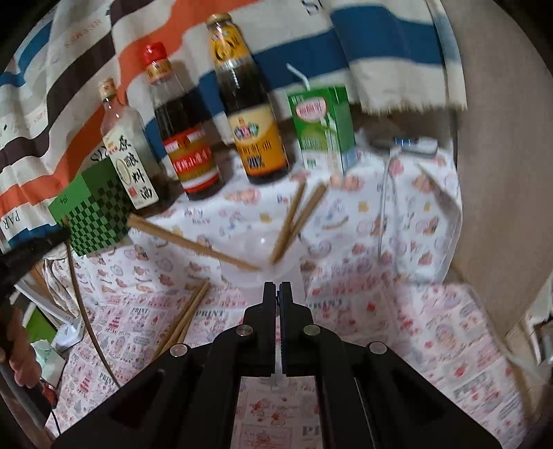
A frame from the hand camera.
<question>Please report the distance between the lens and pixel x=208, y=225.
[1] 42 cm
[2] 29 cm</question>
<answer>2</answer>
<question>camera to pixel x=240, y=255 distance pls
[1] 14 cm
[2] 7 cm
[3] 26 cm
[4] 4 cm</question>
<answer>3</answer>
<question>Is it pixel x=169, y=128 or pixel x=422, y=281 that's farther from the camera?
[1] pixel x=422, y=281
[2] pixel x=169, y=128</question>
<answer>1</answer>
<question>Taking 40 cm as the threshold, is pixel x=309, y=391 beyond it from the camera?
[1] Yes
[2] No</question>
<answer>2</answer>
